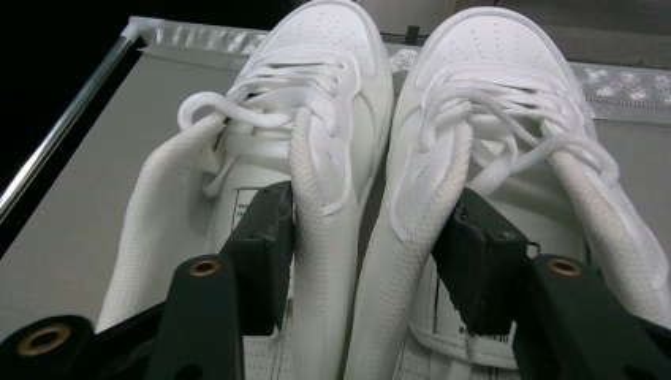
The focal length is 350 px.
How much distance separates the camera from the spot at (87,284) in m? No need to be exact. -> 0.21 meters.
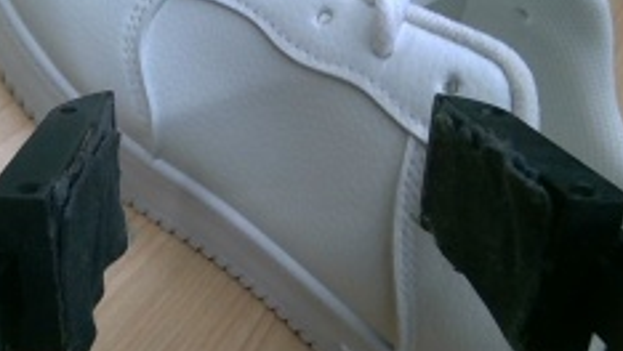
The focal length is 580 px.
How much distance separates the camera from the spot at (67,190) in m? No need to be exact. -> 0.07 meters.
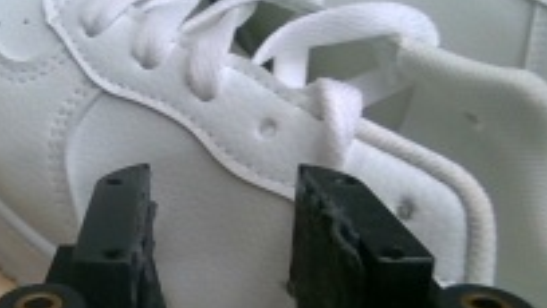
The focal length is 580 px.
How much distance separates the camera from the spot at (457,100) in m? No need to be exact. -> 0.14 meters.
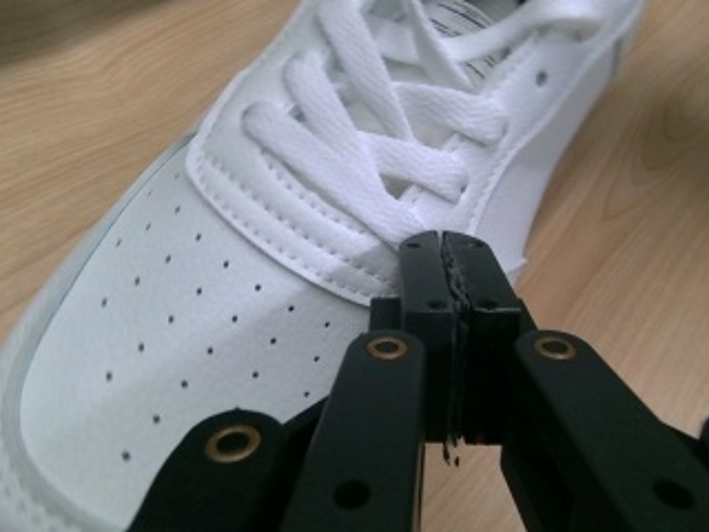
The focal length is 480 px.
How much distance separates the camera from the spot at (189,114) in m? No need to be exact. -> 0.18 meters.
